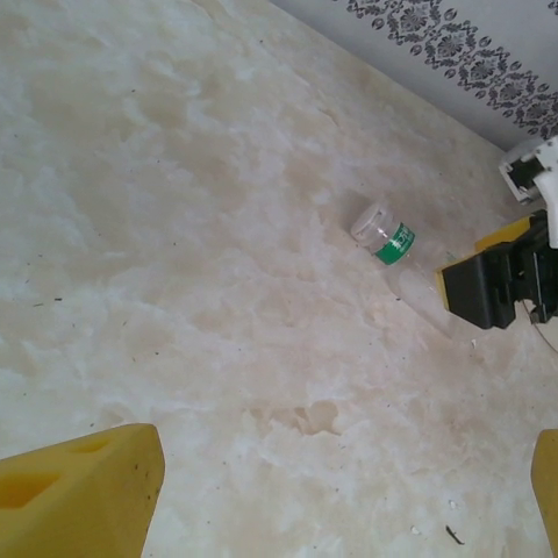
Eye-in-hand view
| sideways move to the bottle | 86 mm to the right. |
| camera-to-bottle distance | 503 mm. |
